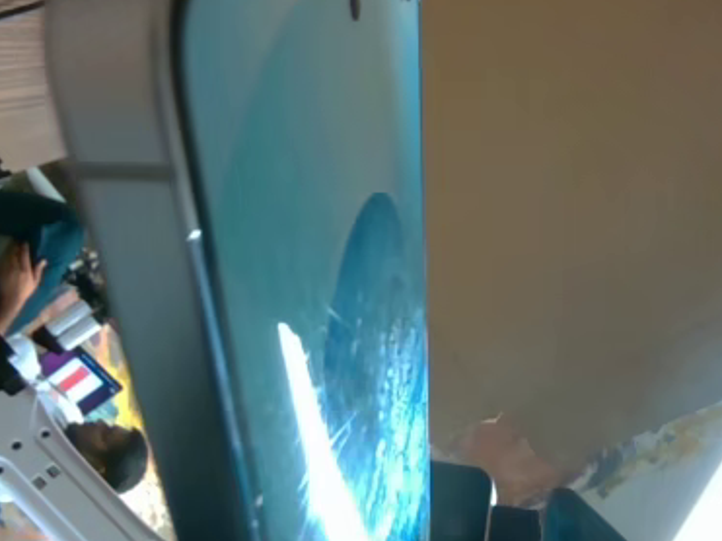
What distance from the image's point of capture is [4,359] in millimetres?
470

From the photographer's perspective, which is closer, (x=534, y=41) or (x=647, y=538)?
(x=534, y=41)

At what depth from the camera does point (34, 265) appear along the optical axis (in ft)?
5.588

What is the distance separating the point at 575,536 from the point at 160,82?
66 mm

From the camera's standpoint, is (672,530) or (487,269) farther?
(672,530)

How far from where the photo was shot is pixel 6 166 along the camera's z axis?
0.609 metres

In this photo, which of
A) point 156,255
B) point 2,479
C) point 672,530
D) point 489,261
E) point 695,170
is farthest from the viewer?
point 672,530

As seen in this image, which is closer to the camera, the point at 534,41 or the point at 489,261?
the point at 534,41

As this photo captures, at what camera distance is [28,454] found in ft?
1.473

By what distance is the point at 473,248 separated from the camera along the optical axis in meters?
0.885

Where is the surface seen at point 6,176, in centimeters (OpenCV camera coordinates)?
(-31.4, -8.4, 59.6)

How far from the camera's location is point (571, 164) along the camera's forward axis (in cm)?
80.8

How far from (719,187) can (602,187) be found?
5.77 inches

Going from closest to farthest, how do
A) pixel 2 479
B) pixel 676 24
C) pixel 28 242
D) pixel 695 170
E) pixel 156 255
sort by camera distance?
pixel 156 255, pixel 2 479, pixel 676 24, pixel 695 170, pixel 28 242

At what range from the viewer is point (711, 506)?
236.4 cm

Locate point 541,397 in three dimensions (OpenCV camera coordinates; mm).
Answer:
(282, 198, 954)

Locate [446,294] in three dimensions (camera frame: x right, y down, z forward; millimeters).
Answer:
(128, 36, 924)

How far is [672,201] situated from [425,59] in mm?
369

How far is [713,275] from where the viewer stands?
0.818m

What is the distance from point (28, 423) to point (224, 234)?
18.82 inches

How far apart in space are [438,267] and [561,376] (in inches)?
9.97

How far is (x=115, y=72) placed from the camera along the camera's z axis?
0.042 m

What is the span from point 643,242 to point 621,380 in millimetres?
222
